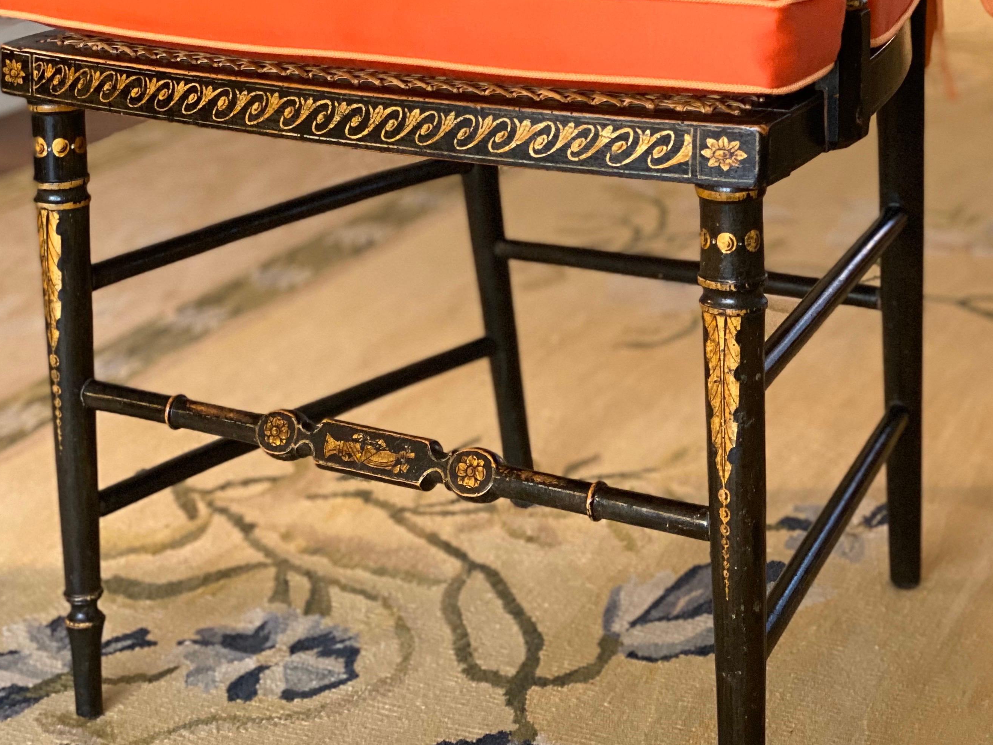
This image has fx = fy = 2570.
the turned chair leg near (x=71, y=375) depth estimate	158.7 centimetres
